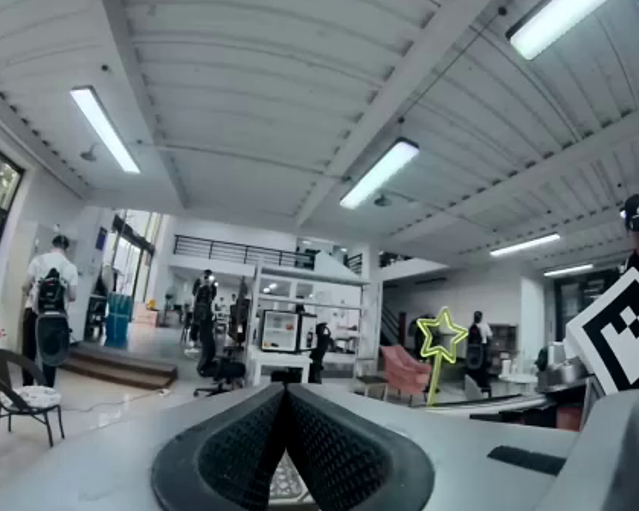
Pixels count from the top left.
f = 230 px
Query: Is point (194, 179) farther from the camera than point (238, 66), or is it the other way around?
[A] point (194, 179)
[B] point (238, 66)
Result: A
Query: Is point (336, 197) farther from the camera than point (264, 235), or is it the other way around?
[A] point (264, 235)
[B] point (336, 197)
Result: A
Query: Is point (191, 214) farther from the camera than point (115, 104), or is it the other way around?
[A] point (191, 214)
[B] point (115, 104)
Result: A
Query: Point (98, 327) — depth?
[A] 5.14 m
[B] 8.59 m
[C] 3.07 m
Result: C
